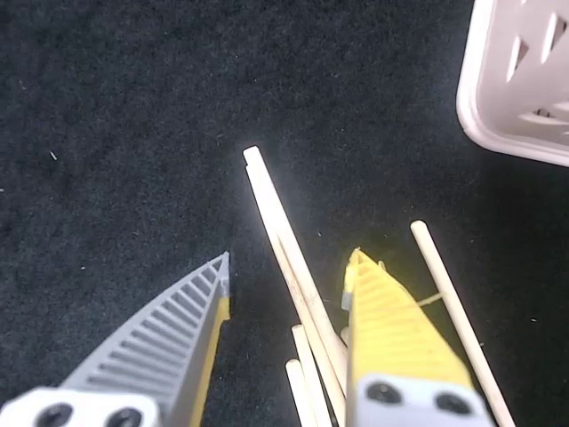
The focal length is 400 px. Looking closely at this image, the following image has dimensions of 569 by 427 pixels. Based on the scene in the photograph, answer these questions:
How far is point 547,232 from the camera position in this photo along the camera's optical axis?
0.164m

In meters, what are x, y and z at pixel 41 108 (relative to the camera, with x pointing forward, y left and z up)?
(0.157, 0.090, 0.038)

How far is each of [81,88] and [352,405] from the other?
0.485 ft

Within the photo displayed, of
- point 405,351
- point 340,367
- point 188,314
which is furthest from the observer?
point 340,367

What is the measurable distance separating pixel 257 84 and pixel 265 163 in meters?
0.032

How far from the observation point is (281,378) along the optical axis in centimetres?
15.9

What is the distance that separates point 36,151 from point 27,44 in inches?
1.66

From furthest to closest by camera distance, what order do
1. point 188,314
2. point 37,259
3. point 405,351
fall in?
point 37,259
point 188,314
point 405,351

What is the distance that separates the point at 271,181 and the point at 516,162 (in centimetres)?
10.0

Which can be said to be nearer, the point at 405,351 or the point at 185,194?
the point at 405,351

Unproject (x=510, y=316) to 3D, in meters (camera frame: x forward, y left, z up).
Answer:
(0.163, -0.095, -0.044)

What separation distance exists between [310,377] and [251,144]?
9.4 cm

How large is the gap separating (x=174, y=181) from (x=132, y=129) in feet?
0.085

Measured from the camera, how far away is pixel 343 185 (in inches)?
6.35

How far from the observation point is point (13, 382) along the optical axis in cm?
15.5

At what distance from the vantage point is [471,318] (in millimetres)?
163

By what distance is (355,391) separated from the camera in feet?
0.244

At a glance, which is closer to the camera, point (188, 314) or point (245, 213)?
point (188, 314)

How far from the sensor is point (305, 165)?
161 millimetres

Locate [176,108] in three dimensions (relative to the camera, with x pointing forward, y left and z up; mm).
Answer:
(159, 39, 39)

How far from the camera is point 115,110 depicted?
158 mm

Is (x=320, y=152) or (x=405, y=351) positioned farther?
(x=320, y=152)

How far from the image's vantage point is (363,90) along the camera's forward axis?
16.2 cm
